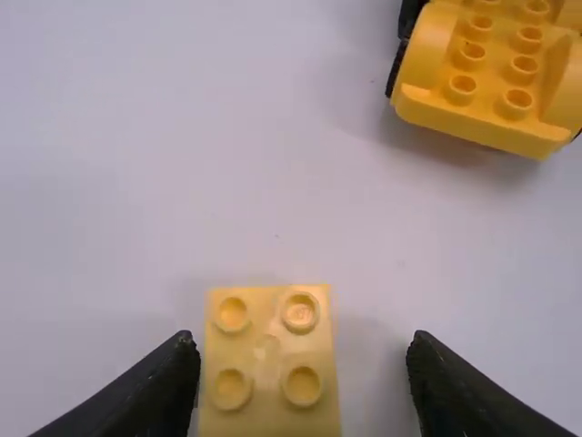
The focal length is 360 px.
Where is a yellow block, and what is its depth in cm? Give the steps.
Pixel: (269, 380)
Edge pixels: (203, 360), (334, 360)
Span in the image = 334 - 203 = 131 px
Real span: about 2.9 cm
Distance = focal length * real span / span in the image = 360 * 2.9 / 131 = 8.0 cm
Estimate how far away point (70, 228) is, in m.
0.121
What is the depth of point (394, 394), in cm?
9.8
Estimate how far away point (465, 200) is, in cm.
12.4
